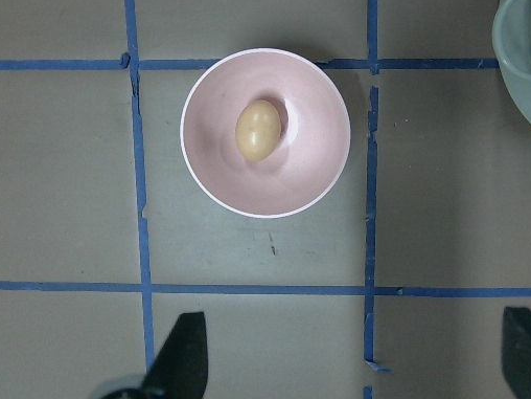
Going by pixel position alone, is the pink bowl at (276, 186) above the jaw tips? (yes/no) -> Yes.
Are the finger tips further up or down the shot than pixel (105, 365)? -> Up.
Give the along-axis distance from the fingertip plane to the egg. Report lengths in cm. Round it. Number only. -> 29
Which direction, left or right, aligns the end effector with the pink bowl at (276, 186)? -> left
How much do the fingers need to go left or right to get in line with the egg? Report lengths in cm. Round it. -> 6 left
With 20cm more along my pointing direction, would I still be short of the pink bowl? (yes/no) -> Yes.
